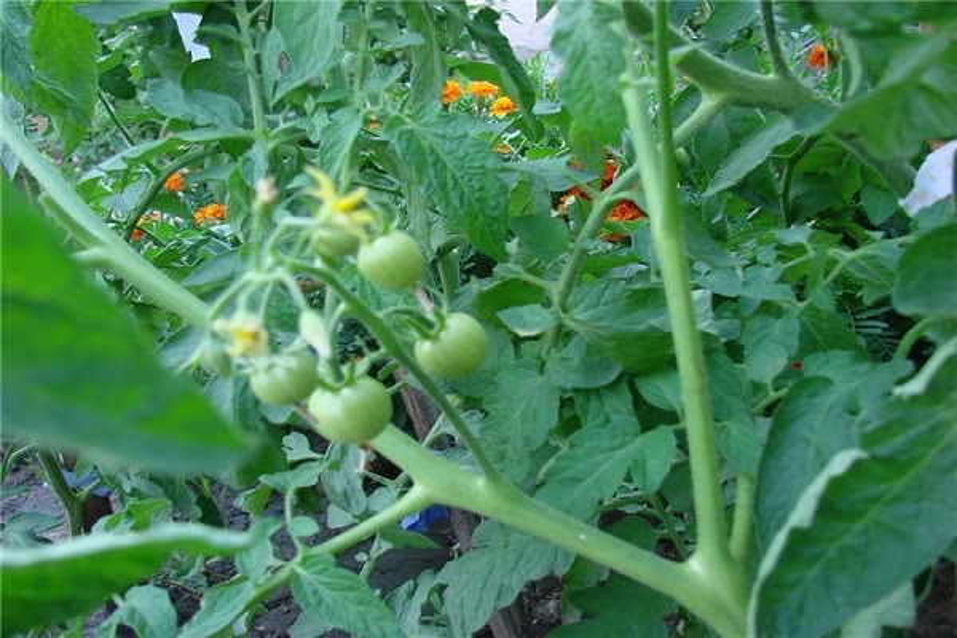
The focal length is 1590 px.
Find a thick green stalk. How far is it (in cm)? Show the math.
Pixel: (685, 319)
Edges: (661, 3), (742, 616)
Span in pixels = √((742 - 661)² + (616 - 3)²) = 618 px
Actual span ≈ 21.4 cm
Depth = focal length × actual span / span in pixels = 1590 × 21.4 / 618 = 55.1 cm
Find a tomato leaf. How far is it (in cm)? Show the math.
Pixel: (455, 173)
Edges: (413, 114), (504, 255)
Span in pixels = √((504 - 413)² + (255 - 114)²) = 168 px
Actual span ≈ 6.6 cm
Depth = focal length × actual span / span in pixels = 1590 × 6.6 / 168 = 62.5 cm
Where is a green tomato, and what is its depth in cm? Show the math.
Pixel: (351, 410)
Edges: (315, 417), (391, 404)
Span in pixels = √((391 - 315)² + (417 - 404)²) = 77 px
Actual span ≈ 2.4 cm
Depth = focal length × actual span / span in pixels = 1590 × 2.4 / 77 = 49.6 cm
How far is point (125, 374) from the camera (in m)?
0.33
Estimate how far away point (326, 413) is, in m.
0.48
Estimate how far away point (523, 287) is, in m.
0.68
